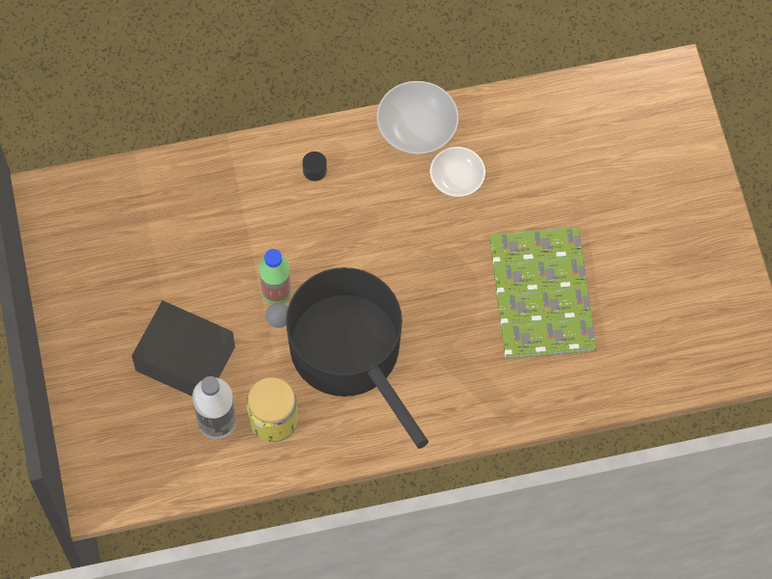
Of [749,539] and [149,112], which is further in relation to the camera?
[149,112]

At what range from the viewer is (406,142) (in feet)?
12.626

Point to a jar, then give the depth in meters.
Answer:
(272, 409), 3.534 meters

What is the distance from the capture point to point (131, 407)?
3.648 m

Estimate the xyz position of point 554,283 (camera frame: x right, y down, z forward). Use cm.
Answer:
(30.1, -1.1, 373.4)

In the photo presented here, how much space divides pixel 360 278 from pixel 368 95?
3.381ft

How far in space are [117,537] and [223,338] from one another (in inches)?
30.19

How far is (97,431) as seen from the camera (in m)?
3.631

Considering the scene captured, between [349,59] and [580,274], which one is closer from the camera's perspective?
[580,274]

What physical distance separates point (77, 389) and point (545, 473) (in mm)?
1017

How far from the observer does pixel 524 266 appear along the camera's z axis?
374.5 cm

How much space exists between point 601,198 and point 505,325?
31.5 cm

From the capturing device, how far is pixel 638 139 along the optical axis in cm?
386.1

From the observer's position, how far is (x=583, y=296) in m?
3.724

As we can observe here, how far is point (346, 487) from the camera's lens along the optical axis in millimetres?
4254

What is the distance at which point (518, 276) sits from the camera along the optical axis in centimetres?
373.8

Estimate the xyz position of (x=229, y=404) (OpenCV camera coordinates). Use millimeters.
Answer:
(-264, 194, 3515)

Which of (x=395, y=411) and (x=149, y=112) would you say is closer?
(x=395, y=411)
